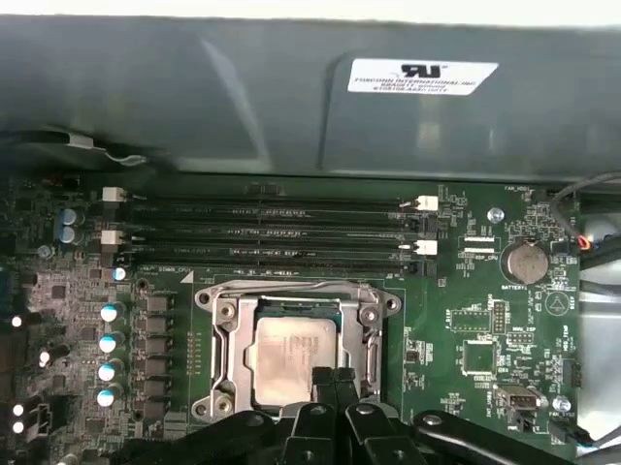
How far away does the spot at pixel (532, 253) sit from the point where this was shot? (in meters)
=> 0.189 m
Tell me how far it is between the spot at pixel (497, 409) and the spot at pixel (289, 300). (in meters)
=> 0.118 m
how much behind the spot at pixel (263, 112) is the spot at pixel (71, 156)
(in meters)
=> 0.056 m
Give me the depth of the spot at pixel (289, 300). (in meters)
=> 0.192 m
Let me know the depth of the spot at pixel (497, 409). (in meters)
=> 0.192 m
What's the depth to the spot at pixel (348, 311)? (in meters)
=> 0.187 m
